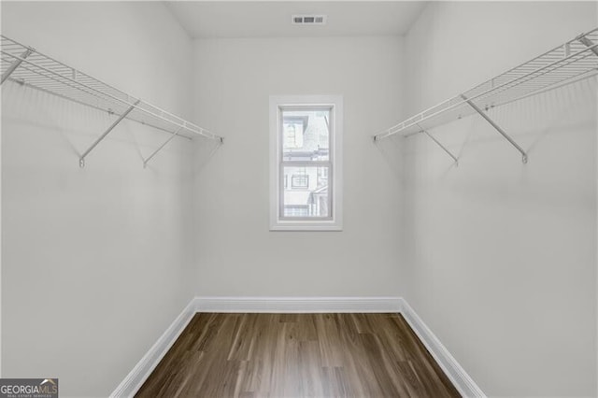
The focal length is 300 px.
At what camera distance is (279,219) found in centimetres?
307

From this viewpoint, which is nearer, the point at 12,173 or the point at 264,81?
the point at 12,173

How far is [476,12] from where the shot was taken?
5.51 feet

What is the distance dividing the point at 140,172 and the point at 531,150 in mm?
2106

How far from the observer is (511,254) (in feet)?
4.65

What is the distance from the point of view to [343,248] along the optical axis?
116 inches

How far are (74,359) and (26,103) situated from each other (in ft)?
3.69

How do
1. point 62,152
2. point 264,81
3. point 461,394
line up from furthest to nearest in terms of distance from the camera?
point 264,81 → point 461,394 → point 62,152

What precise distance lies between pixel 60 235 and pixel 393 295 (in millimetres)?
2679

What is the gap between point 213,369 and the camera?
2047mm

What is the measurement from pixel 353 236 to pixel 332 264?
35cm

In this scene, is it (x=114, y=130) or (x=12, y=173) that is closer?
(x=12, y=173)

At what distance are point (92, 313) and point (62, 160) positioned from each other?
0.76 meters

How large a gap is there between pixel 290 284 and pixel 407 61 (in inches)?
93.6

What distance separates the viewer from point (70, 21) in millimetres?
1352

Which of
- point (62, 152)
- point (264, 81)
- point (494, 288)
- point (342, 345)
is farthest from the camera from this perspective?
point (264, 81)

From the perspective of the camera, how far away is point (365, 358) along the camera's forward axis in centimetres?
217

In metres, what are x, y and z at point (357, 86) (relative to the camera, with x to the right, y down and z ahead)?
(0.56, -1.07, 2.87)

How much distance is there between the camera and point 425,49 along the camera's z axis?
237cm

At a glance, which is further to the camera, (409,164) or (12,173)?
(409,164)

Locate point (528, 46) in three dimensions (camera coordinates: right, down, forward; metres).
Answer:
(1.00, -0.66, 1.31)

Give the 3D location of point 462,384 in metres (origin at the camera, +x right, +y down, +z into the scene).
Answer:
(0.98, 1.11, 1.81)

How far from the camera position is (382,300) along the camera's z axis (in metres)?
2.94
